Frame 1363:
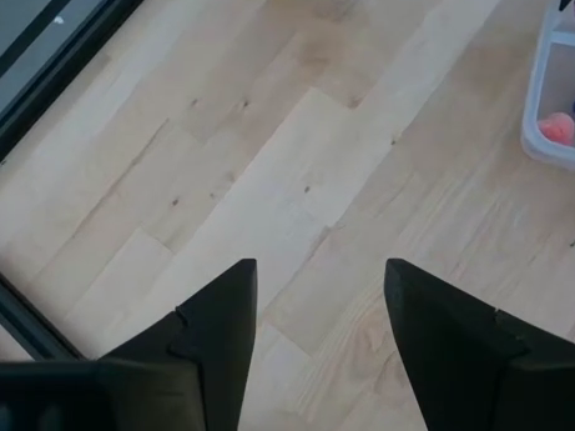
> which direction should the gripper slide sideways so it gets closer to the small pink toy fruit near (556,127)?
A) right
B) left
A
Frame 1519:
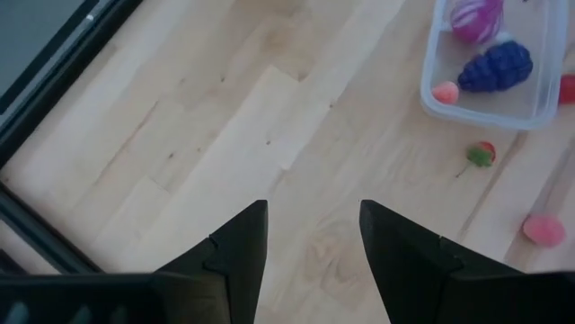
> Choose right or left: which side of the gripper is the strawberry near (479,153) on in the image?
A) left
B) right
B
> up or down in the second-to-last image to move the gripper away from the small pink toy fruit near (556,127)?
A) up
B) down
B
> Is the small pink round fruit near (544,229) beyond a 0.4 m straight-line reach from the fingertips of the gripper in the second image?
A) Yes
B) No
B
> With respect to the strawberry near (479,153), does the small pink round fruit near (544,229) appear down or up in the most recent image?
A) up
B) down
B
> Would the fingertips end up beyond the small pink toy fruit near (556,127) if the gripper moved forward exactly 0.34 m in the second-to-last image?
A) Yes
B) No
A
